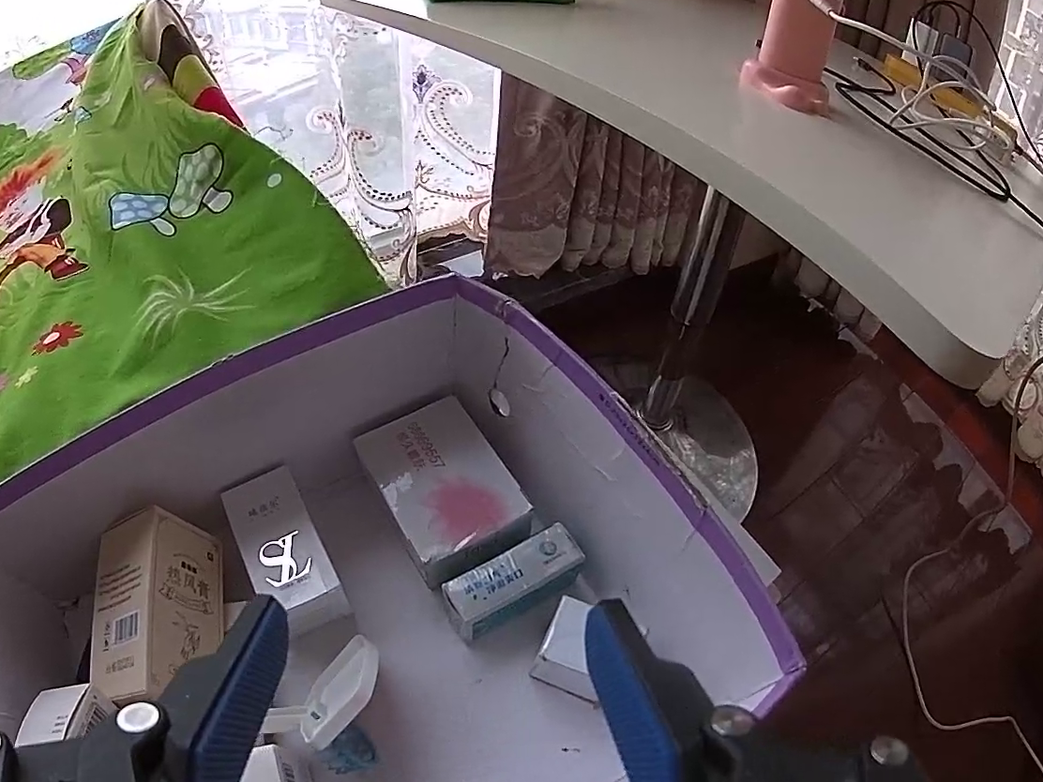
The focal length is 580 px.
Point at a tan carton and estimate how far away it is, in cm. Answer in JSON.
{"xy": [155, 594], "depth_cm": 23.9}
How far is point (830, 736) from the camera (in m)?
0.67
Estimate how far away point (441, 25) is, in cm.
33.2
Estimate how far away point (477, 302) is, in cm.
28.0
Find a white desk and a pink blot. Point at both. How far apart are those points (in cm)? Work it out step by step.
White desk: at (756, 142), depth ≈ 21.5 cm
Pink blot: at (478, 507), depth ≈ 29.6 cm
Offset across the image ≈ 21.9 cm
Depth offset = 29.6 − 21.5 = 8.1 cm
Straight-line distance = √(offset across the image² + depth offset²) = √(21.9² + 8.1²) = 23.3 cm
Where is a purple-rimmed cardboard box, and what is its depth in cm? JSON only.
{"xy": [204, 379], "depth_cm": 25.0}
